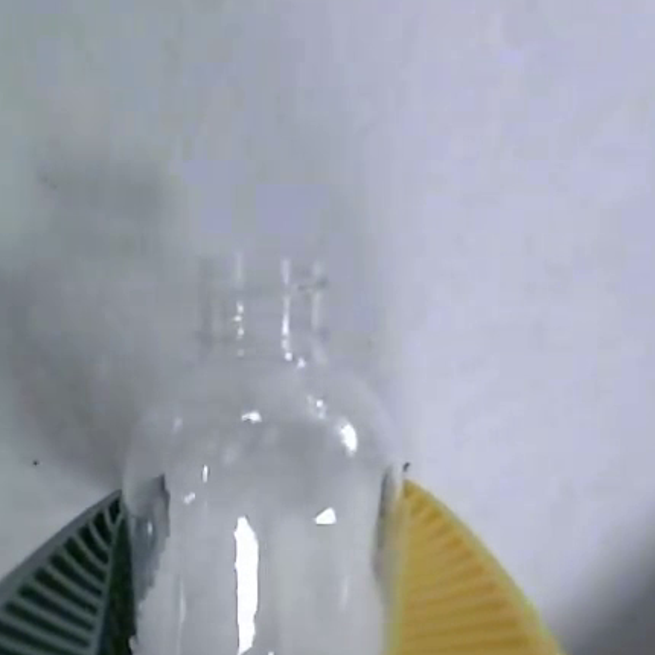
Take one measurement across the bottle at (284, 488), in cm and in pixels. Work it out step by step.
Actual size ≈ 5.6 cm
Opposite edges: (124, 488), (398, 488)
Apparent size = 398 - 124 = 274 px
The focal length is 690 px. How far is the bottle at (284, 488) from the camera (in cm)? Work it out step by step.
Depth = focal length × actual size / apparent size = 690 × 5.6 / 274 = 14.1 cm
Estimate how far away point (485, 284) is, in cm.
13.4
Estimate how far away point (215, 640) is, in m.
0.14
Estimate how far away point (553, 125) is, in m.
0.13
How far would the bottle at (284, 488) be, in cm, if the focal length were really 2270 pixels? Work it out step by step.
Depth = focal length × actual size / apparent size = 2270 × 5.6 / 274 = 46.4 cm
